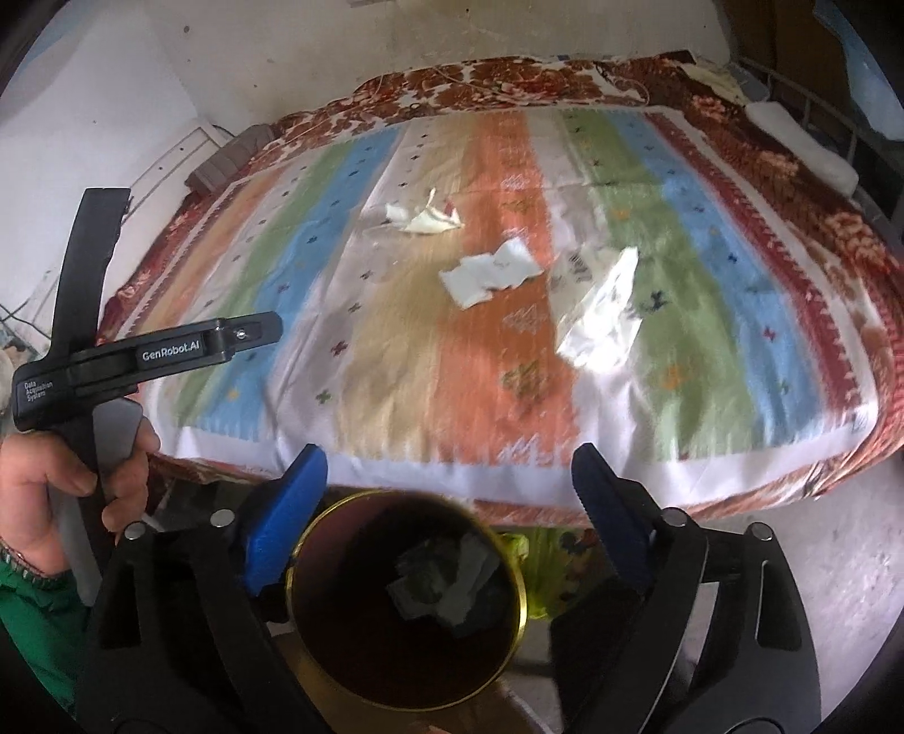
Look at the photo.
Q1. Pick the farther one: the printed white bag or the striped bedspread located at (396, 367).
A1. the striped bedspread

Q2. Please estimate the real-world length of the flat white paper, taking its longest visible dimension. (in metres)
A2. approx. 0.103 meters

